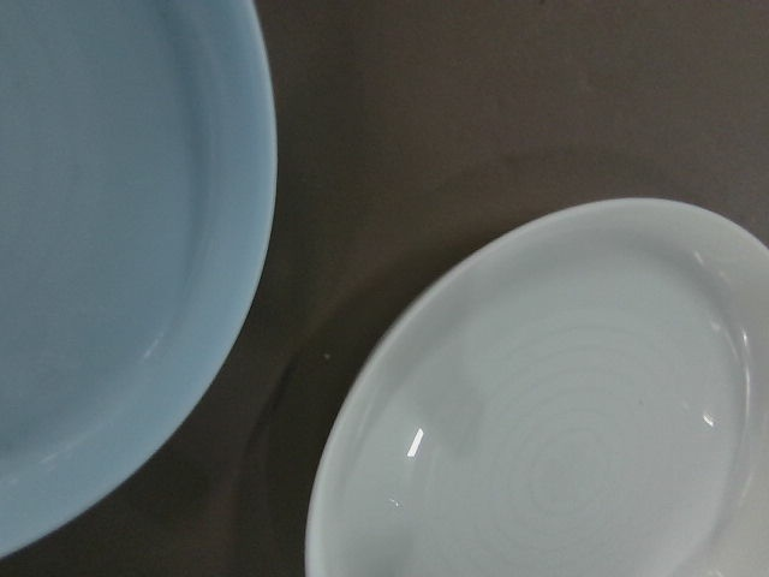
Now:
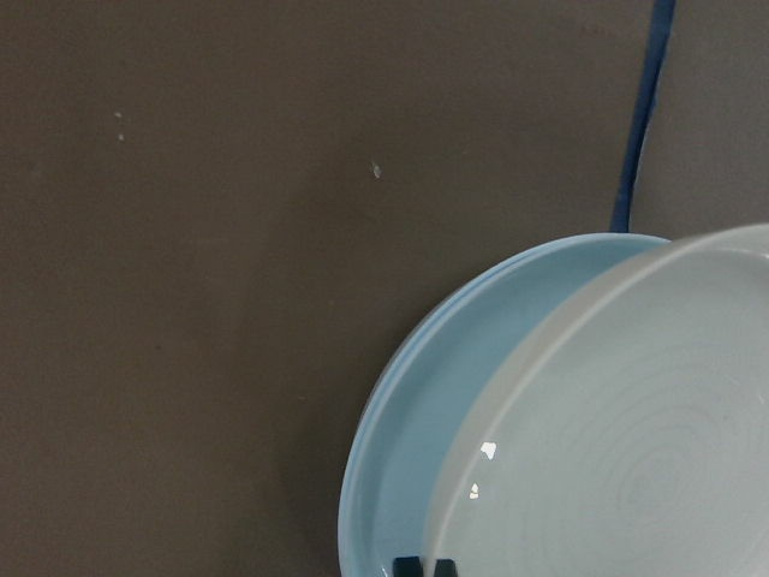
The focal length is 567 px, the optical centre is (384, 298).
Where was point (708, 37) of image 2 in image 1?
out of view
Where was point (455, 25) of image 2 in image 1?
out of view
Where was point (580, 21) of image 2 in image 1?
out of view
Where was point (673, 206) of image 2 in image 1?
out of view
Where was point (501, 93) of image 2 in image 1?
out of view
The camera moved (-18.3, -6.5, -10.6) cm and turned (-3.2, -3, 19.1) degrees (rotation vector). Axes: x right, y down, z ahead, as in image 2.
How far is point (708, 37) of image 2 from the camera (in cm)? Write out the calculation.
Match in image 1: out of view, so can't triangulate
Depth ≈ 21.9 cm
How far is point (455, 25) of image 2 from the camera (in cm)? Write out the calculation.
Match in image 1: out of view, so can't triangulate
Depth ≈ 18.3 cm
